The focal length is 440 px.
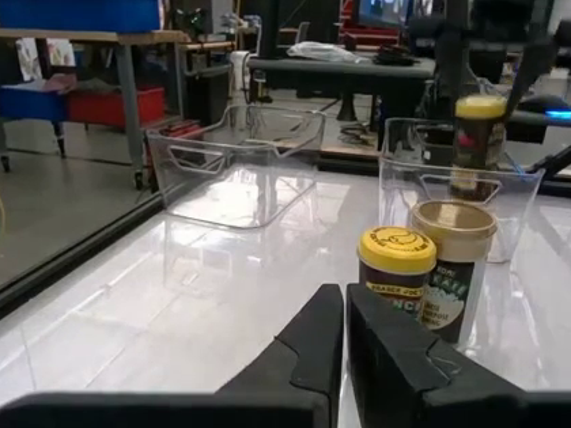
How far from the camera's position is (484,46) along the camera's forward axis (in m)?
0.451

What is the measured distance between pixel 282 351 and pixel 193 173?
50.0cm

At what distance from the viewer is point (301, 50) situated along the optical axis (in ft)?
3.992

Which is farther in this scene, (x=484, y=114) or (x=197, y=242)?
(x=197, y=242)

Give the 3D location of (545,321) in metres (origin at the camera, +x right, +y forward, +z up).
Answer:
(0.233, 0.379, -0.096)

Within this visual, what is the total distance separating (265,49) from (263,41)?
2.1cm

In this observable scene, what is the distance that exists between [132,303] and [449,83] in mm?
395

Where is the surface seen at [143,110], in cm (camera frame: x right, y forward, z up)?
(-99.6, 315.4, 72.5)

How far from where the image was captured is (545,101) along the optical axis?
3.441 ft

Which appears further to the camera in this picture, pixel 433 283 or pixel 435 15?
pixel 435 15

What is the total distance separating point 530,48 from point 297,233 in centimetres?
31.6

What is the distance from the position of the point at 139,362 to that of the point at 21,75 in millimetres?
4089

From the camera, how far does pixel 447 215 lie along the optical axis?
1.013ft

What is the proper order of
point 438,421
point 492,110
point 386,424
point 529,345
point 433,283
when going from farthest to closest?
point 492,110 > point 529,345 > point 433,283 > point 386,424 > point 438,421

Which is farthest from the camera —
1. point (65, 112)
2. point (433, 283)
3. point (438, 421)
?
point (65, 112)

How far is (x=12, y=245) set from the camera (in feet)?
7.852

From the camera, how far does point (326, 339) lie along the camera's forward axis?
7.4cm

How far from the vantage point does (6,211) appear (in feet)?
9.224

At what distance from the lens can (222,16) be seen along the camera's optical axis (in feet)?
16.079

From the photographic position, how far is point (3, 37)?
292.1 cm

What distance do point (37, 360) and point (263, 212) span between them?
1.006 feet

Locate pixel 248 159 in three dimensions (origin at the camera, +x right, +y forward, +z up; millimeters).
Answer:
(-44, 526, 64)

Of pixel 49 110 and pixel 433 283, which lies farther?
pixel 49 110
